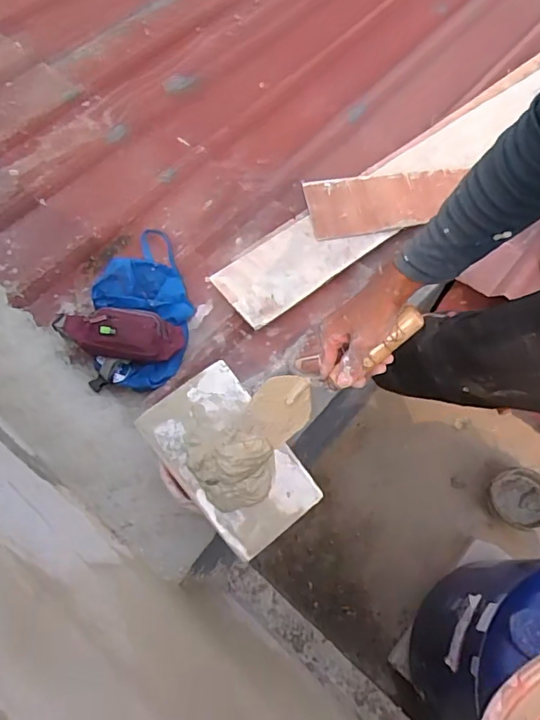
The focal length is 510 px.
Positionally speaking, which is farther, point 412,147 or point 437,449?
point 437,449

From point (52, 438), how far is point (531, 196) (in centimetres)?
100.5

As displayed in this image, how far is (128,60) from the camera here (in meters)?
1.739

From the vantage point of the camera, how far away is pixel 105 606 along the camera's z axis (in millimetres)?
591

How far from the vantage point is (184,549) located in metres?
1.033

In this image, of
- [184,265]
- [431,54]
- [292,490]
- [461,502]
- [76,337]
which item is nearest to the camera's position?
[292,490]

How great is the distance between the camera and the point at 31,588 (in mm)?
472

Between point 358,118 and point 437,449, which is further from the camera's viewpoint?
point 437,449

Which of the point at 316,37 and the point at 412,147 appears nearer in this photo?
the point at 412,147

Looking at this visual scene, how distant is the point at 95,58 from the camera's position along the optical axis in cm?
173.7

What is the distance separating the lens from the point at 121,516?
3.403ft

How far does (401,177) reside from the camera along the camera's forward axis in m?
1.474

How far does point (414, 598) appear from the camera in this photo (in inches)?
76.76

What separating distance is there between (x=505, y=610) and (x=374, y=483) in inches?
36.59

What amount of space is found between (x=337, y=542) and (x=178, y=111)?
166.7 centimetres

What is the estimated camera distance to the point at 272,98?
5.590 ft

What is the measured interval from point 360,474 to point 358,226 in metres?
1.092

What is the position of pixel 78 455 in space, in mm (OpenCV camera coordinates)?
(-409, 204, 1087)

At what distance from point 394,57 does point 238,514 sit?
5.602 feet

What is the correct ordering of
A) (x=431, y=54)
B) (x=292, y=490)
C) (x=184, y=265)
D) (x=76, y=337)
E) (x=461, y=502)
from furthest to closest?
1. (x=461, y=502)
2. (x=431, y=54)
3. (x=184, y=265)
4. (x=76, y=337)
5. (x=292, y=490)

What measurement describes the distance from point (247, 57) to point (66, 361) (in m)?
1.273

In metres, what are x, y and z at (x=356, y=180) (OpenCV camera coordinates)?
(0.249, -0.516, 1.464)

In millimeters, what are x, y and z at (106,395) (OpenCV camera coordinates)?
(-388, 84, 1215)
